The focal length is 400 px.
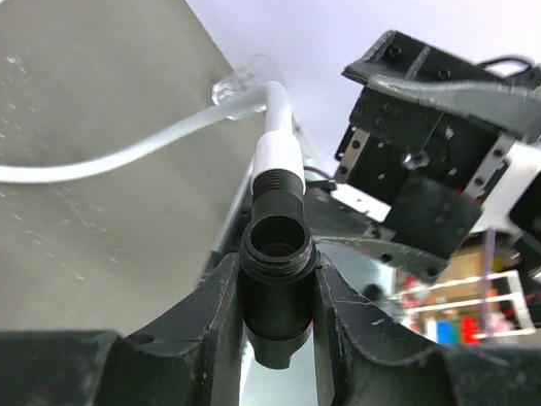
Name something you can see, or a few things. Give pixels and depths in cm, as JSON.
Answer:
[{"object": "black T-shaped connector", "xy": [277, 273], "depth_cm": 11.9}]

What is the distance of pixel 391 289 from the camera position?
3.486ft

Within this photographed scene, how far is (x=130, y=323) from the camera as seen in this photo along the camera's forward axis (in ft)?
1.397

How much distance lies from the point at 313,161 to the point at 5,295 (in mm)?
643

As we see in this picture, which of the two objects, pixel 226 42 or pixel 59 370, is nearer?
pixel 59 370

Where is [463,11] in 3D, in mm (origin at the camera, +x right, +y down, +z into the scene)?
(291, -289, 605)

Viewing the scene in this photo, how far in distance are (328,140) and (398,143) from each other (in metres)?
0.598

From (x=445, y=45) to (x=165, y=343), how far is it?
0.706 meters

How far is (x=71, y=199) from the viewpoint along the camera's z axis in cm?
40.7

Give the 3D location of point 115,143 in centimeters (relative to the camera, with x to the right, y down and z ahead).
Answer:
(-17.9, -6.8, 46.9)

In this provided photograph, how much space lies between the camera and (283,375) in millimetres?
610

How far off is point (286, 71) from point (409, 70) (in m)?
0.563

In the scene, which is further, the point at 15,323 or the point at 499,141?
the point at 15,323

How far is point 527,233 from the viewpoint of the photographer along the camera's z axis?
245 millimetres

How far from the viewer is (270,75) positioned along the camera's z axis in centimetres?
63.9

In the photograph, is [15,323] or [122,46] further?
[122,46]

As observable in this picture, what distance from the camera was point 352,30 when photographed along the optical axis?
663 millimetres

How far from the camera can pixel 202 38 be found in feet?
2.169
